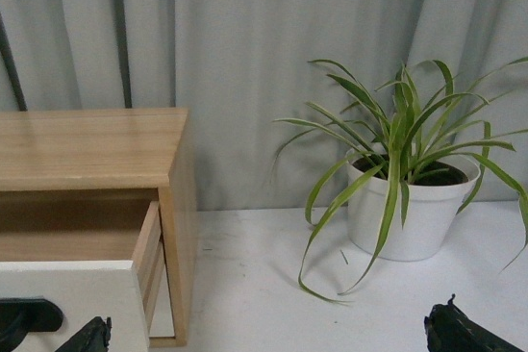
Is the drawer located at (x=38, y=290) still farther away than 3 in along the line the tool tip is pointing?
Yes.

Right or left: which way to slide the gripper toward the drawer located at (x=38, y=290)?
left

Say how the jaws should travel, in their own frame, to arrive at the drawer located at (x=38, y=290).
4.8 in to the left / 3.2 in down / 4.4 in forward.

